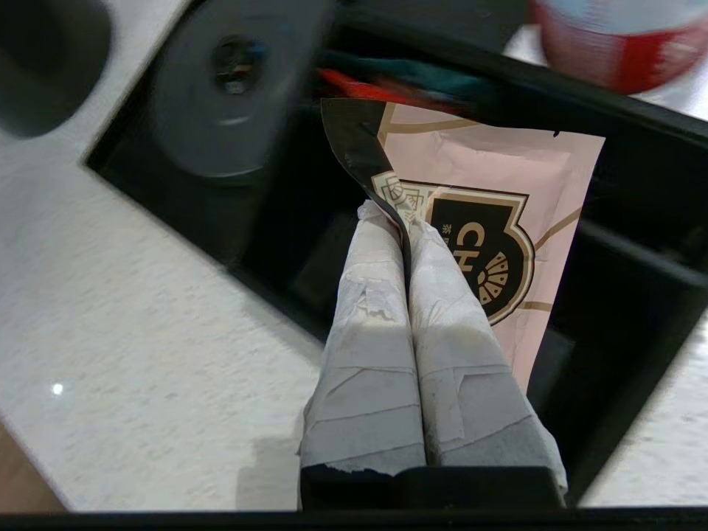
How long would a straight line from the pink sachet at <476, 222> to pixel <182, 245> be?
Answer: Approx. 21.8 centimeters.
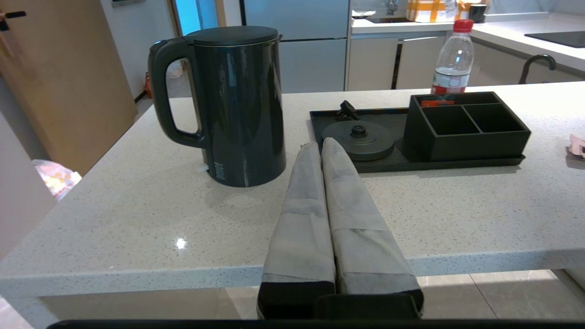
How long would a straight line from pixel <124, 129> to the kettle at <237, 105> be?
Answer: Approx. 290.6 centimeters.
